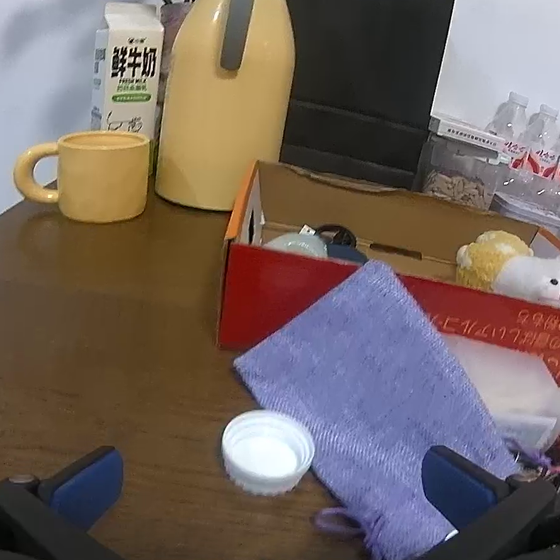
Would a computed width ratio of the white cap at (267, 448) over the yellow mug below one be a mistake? no
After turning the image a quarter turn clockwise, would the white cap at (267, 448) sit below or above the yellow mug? below
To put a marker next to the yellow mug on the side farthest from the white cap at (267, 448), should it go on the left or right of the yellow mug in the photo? left
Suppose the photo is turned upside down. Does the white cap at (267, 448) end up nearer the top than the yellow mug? yes
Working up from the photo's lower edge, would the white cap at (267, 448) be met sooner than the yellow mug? yes
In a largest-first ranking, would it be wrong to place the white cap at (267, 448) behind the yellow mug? no
